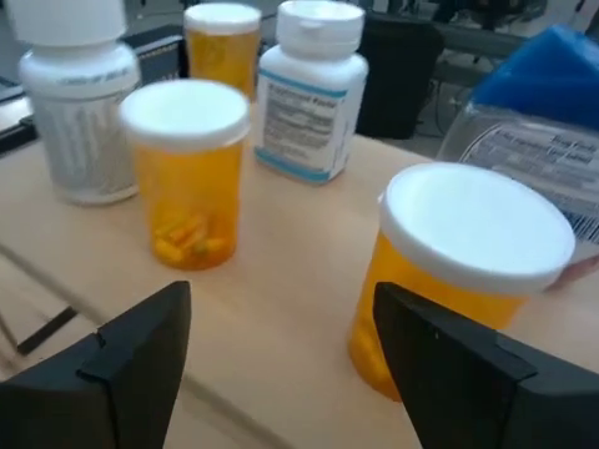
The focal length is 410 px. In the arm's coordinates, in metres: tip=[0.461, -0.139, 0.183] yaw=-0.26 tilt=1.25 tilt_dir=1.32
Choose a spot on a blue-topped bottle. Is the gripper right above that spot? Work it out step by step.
Blue-topped bottle: pixel (553, 125)
Spot straight below the gripper: (280, 378)
Offset right in the image ≈ 0.093 m
Offset up in the image ≈ 0.055 m
Image right, in the arm's axes = (cos(yaw), sin(yaw)) = (cos(-0.26), sin(-0.26)) = (0.966, -0.257)
Image up, in the arm's axes = (-sin(yaw), cos(yaw)) = (0.257, 0.966)
Move = offset right × image right + offset up × image up = 0.093 × (0.966, -0.257) + 0.055 × (0.257, 0.966) = (0.104, 0.029) m
New position = tip + move = (0.461, -0.139) + (0.104, 0.029) = (0.565, -0.110) m
Distance to move = √(0.104² + 0.029²) = 0.108 m
Lined up (within 0.02 m)? 0.108 ≥ 0.02, so no
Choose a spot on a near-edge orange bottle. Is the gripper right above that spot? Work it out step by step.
Near-edge orange bottle: pixel (184, 116)
Spot straight below the gripper: (280, 378)
Offset right in the image ≈ -0.032 m
Offset up in the image ≈ 0.056 m
Image right, in the arm's axes = (cos(yaw), sin(yaw)) = (cos(-0.26), sin(-0.26)) = (0.966, -0.257)
Image up, in the arm's axes = (-sin(yaw), cos(yaw)) = (0.257, 0.966)
Move = offset right × image right + offset up × image up = -0.032 × (0.966, -0.257) + 0.056 × (0.257, 0.966) = (-0.017, 0.062) m
New position = tip + move = (0.461, -0.139) + (-0.017, 0.062) = (0.444, -0.077) m
Distance to move = √((-0.017)² + 0.062²) = 0.064 m
Lined up (within 0.02 m)? 0.064 ≥ 0.02, so no
